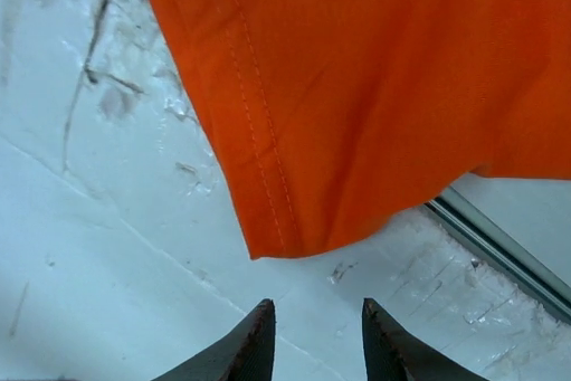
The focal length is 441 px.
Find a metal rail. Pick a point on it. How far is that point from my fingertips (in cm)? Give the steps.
Where the fingertips would meet: pixel (320, 301), depth ≈ 14.9 cm
Metal rail: pixel (539, 287), depth ≈ 16.0 cm
Forward = object depth − fingertip depth = 16.0 − 14.9 = 1.1 cm
Right of the fingertips ≈ 8.0 cm
Down from the fingertips ≈ -0.4 cm
Total distance = √(forward² + right² + down²) = √(1.1² + 8.0² + (-0.4)²) = 8.1 cm
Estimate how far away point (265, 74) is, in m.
0.139
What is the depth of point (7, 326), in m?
0.267
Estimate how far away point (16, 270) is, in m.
0.237
